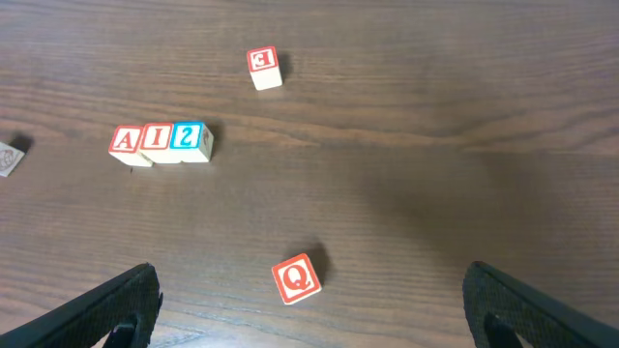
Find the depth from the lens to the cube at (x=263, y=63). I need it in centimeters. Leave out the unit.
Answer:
32.4
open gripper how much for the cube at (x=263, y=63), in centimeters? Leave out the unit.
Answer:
3.0
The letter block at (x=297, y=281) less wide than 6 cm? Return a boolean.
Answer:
true
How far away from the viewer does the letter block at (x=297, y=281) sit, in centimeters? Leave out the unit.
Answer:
24.0
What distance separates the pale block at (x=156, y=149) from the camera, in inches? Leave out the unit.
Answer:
11.7
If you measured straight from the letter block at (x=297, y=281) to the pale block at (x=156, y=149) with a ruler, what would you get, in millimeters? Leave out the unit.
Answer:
181
